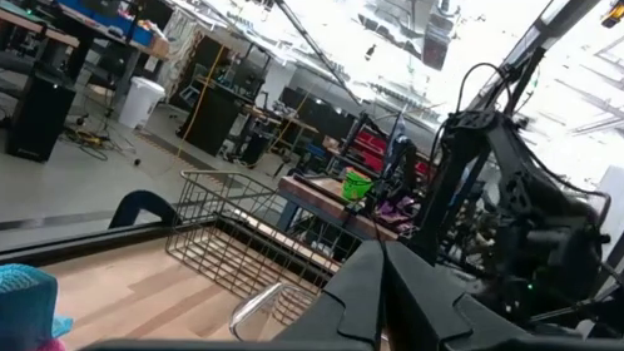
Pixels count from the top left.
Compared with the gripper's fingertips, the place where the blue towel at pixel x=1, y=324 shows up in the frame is lower.
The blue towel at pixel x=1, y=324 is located 29 cm from the end effector's fingertips.
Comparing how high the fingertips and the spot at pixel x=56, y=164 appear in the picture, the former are lower.
